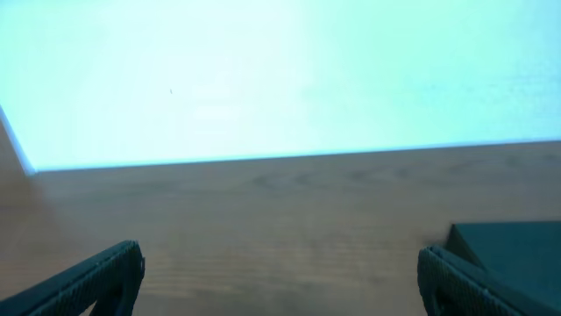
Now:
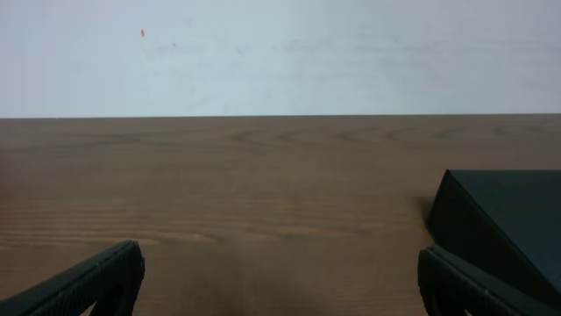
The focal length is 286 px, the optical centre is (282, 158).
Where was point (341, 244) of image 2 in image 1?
[356, 294]
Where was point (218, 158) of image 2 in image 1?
[241, 204]
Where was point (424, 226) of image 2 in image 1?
hidden
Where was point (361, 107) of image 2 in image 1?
[375, 145]
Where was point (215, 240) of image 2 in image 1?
[240, 291]
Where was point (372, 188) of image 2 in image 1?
[386, 233]
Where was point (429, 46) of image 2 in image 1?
[437, 86]
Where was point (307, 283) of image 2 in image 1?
out of view
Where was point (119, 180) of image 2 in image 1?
[154, 229]
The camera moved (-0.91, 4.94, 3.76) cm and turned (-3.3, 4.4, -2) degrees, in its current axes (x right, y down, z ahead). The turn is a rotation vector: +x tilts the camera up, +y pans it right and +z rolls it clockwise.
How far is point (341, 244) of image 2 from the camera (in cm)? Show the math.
Same point in image 1: (356, 294)
Lens distortion: small
Corrected for the turn = (356, 294) rotated by (3.3, -4.4, 2) degrees = (327, 274)
Shift in y = 274 - 244 = 30 px
Pixels from centre = 274 - 158 = 116 px
Depth = (focal length * move down - pixels from centre * move ahead) / shift = (286 * 4.94 - 116 * 3.76) / 30 = (1412.84 - 436.16) / 30 = 976.68 / 30 = 32.6 cm
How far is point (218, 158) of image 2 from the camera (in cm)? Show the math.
Same point in image 1: (241, 204)
Lens distortion: small
Corrected for the turn = (241, 204) rotated by (3.3, -4.4, 2) degrees = (217, 186)
Shift in y = 186 - 158 = 28 px
Pixels from centre = 186 - 158 = 28 px
Depth = (focal length * move down - pixels from centre * move ahead) / shift = (286 * 4.94 - 28 * 3.76) / 28 = (1412.84 - 105.28) / 28 = 1307.56 / 28 = 46.7 cm
